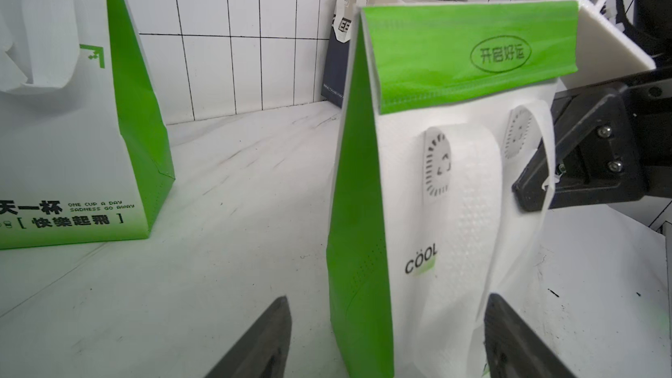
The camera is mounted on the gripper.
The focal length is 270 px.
From the tips of the fingers, how far forward along the approach axis is the bag at x=422, y=65? I need it in centimeters. Answer: 3.2 centimetres.
Does the end effector need a leftward or rightward shift to align with the bag at x=422, y=65? Answer: It's right for the bag at x=422, y=65.
